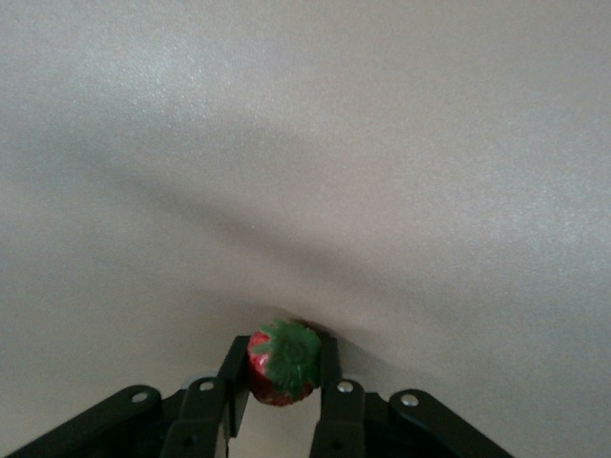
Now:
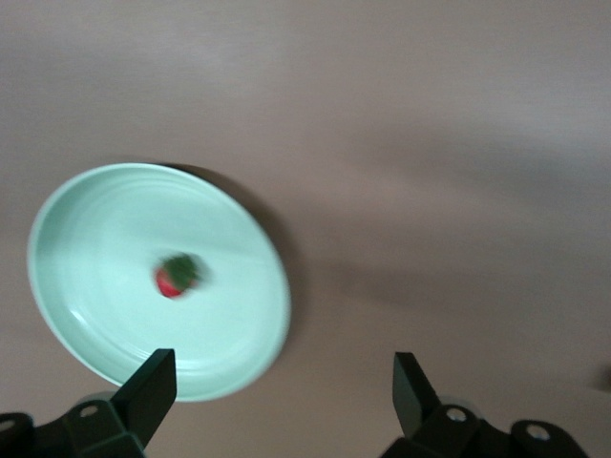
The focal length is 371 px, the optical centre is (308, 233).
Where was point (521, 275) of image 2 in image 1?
[144, 138]
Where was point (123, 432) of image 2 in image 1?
on the gripper
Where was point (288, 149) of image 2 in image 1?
out of view
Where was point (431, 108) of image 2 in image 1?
out of view
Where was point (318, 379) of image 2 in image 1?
out of view
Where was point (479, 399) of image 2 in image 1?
[87, 389]
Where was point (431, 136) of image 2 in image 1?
out of view
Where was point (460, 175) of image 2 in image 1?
out of view
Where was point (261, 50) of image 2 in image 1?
out of view
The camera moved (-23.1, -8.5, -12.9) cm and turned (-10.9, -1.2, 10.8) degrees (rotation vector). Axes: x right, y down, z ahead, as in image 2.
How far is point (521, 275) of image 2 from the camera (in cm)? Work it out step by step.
In image 1: (144, 138)
Lens distortion: small
Without the rotation = (144, 138) rotated by (10.9, 1.2, -10.8) degrees = (121, 94)
Disparity in x = 121 - 521 = -400 px
Pixels from centre = 121 - 308 = -187 px
Depth = (focal length * move right - pixels from centre * move ahead) / disparity = (371 * (-23.1) - (-187) * (-12.9)) / (-400) = (-8570.1 - 2412.3) / (-400) = -10982.4 / (-400) = 27.5 cm
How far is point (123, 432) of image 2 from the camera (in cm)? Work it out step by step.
In image 1: it moves with the camera, so can't triangulate
Estimated depth: about 9.0 cm
